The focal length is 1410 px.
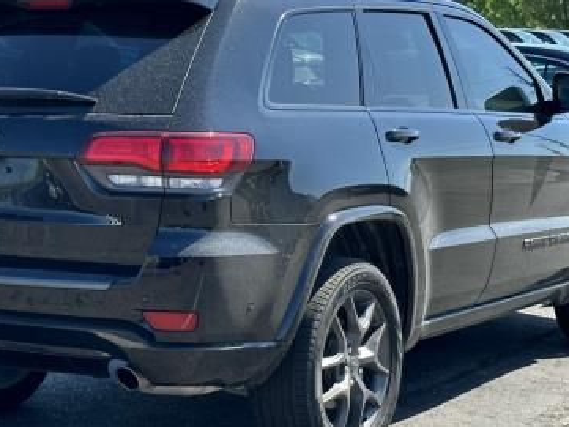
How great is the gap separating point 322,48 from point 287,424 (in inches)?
60.0

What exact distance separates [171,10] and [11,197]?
894 mm

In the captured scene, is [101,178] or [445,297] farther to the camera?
[445,297]

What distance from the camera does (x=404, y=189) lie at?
571cm

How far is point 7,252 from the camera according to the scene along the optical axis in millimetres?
4970

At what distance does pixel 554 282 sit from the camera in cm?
720

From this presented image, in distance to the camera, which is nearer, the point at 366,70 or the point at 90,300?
the point at 90,300

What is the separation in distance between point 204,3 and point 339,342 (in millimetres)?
1391

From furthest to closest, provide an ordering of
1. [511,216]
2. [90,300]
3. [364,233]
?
[511,216]
[364,233]
[90,300]

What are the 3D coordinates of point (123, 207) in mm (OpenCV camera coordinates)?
(-547, -22, 4777)

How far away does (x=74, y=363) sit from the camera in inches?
194

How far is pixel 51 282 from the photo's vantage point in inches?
191

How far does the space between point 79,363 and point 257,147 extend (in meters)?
0.98

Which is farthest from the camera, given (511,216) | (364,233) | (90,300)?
(511,216)

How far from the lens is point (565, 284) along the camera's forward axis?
7.30 metres

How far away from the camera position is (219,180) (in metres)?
4.79

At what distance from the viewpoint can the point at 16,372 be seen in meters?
6.29

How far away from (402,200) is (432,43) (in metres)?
1.04

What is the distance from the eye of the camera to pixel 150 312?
4762 millimetres

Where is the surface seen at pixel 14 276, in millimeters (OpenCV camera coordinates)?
(-950, 222, 4928)

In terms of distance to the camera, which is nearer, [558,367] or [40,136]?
[40,136]

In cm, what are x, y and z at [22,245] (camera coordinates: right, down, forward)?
(-92, 11, 493)

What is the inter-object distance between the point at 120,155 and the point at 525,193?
2685 mm
